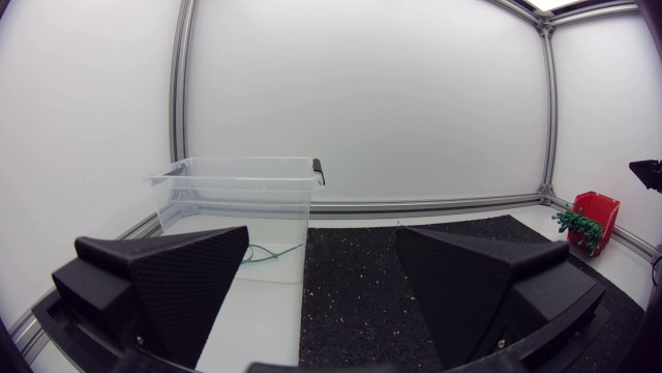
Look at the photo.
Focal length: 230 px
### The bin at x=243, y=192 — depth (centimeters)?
approximately 28.8 cm

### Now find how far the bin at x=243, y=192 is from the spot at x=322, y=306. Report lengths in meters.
approximately 0.183 m

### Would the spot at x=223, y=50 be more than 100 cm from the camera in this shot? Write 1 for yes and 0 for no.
0

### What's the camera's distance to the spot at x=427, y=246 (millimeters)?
approximately 84 mm

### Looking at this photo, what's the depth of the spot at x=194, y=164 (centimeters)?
approximately 45.1 cm

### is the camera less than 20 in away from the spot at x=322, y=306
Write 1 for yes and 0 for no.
1

